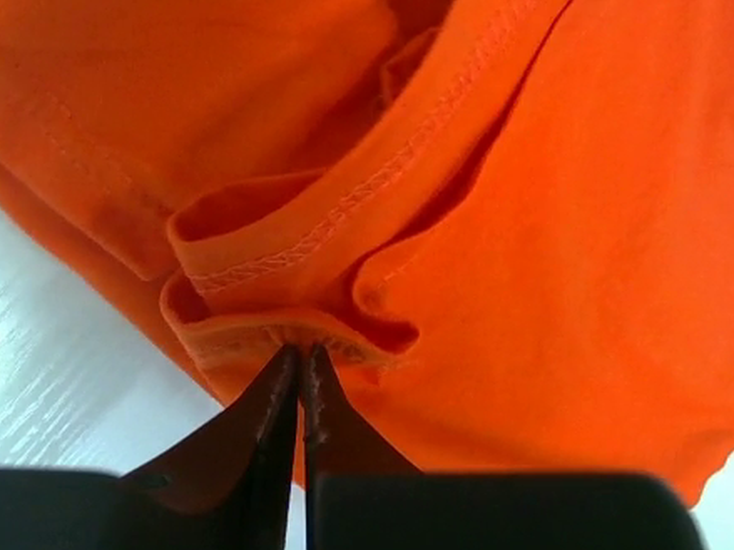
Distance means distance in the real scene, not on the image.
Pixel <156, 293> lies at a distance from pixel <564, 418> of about 13.0 centimeters.
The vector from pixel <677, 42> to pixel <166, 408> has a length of 17.8 centimeters.
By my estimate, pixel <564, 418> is 20.7 centimeters from the camera.
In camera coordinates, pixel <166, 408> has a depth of 17.4 centimeters.
